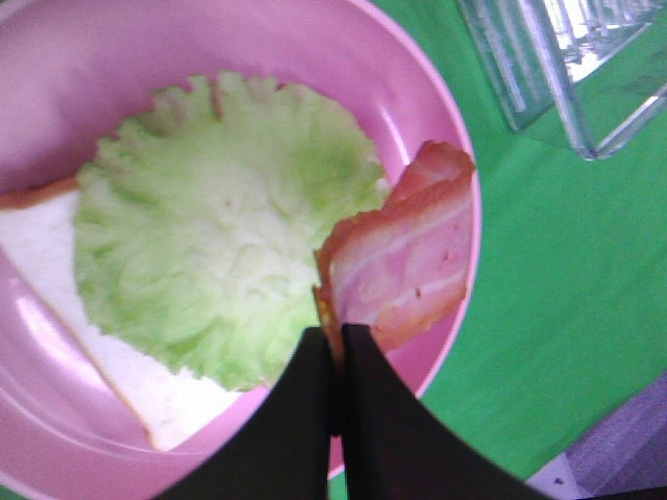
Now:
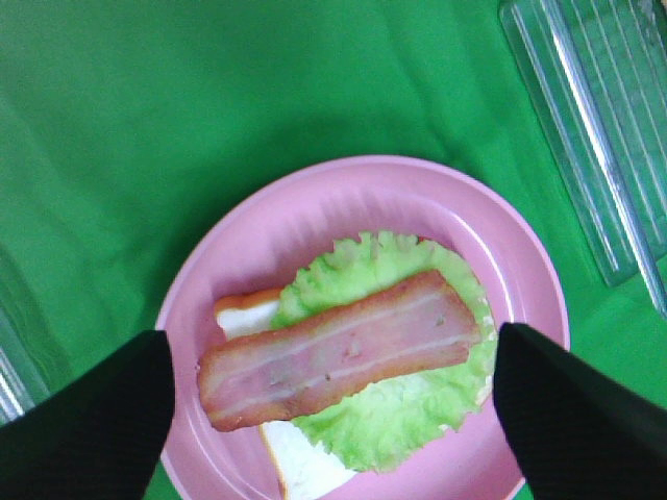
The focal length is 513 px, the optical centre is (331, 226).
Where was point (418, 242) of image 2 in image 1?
[279, 86]
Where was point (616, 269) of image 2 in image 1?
[523, 109]
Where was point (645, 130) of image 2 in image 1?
out of view
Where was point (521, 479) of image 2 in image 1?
[434, 360]
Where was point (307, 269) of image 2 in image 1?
[115, 137]
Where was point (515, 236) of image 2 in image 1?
[406, 70]
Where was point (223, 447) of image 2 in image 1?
[52, 398]
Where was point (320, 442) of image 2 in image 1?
[184, 367]
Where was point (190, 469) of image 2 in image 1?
[1, 437]
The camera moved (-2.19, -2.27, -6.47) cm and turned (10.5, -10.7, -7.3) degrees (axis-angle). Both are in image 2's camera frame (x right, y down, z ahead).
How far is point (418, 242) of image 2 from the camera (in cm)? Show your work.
Match in image 1: (279, 86)
Lens distortion: small
With the camera's turn undone = (279, 86) rotated by (-10.5, 10.7, 7.3) degrees = (387, 184)
Parallax in y = 184 - 242 = -58 px
Pixels from centre = 184 - 226 = -42 px
Depth = (focal length × move down - pixels from centre × move ahead) / parallax = (513 × (-2.27) - (-42) × (-6.47)) / (-58) = (-1164.51 - 271.74) / (-58) = -1436.25 / (-58) = 24.8 cm
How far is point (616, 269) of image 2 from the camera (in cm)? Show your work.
Match in image 1: (523, 109)
Lens distortion: small
With the camera's turn undone = (523, 109) rotated by (-10.5, 10.7, 7.3) degrees = (645, 232)
Parallax in y = 232 - 269 = -37 px
Pixels from centre = 232 - 226 = 6 px
Depth = (focal length × move down - pixels from centre × move ahead) / parallax = (513 × (-2.27) - 6 × (-6.47)) / (-37) = (-1164.51 - (-38.82)) / (-37) = -1125.69 / (-37) = 30.4 cm
